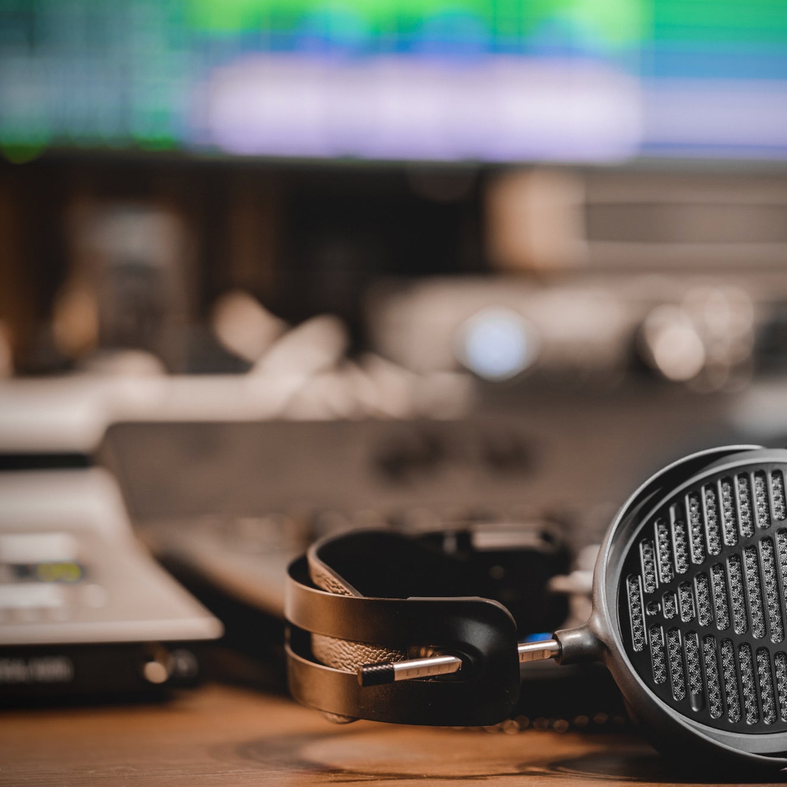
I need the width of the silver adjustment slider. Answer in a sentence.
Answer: My estimate is 0.6 cm.
